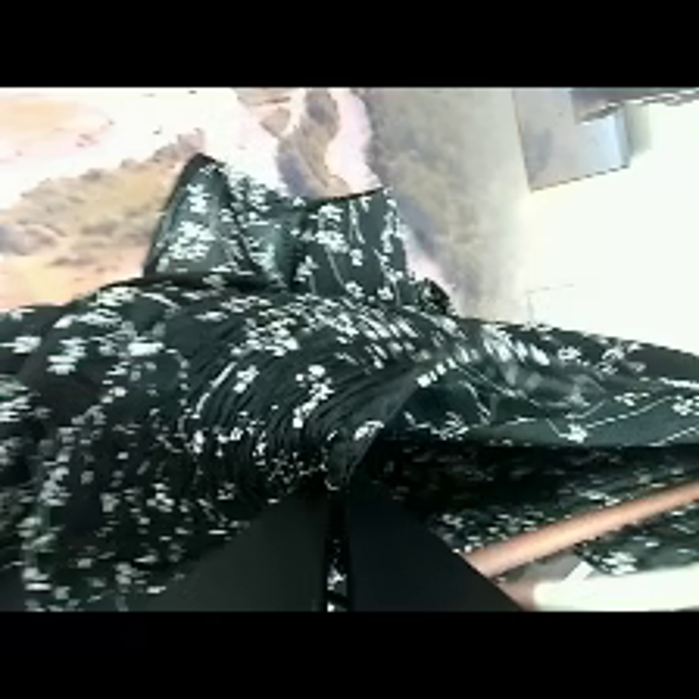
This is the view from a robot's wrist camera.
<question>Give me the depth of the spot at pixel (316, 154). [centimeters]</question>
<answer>41.2 cm</answer>
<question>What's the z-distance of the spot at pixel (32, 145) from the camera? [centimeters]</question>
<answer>30.3 cm</answer>
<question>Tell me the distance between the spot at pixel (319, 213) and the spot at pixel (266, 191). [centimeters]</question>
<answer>3.0 cm</answer>
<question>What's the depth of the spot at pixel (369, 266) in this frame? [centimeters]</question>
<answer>40.0 cm</answer>
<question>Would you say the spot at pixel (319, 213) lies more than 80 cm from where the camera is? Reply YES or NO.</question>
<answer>NO</answer>
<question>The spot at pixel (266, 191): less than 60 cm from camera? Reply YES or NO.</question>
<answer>YES</answer>
